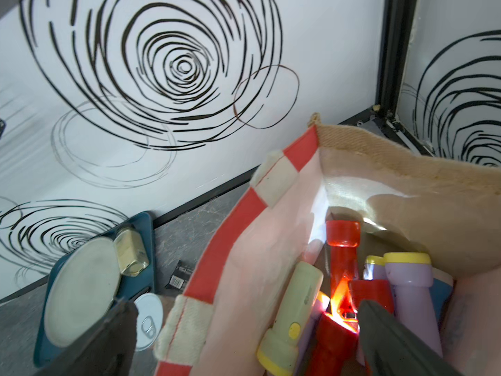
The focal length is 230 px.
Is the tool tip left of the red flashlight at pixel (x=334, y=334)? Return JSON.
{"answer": true}

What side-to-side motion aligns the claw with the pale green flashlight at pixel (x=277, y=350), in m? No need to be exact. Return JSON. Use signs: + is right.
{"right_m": 0.03}

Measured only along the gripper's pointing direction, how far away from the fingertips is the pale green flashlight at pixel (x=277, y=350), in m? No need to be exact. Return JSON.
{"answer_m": 0.09}

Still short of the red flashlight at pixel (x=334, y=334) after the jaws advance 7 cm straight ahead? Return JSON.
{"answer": true}

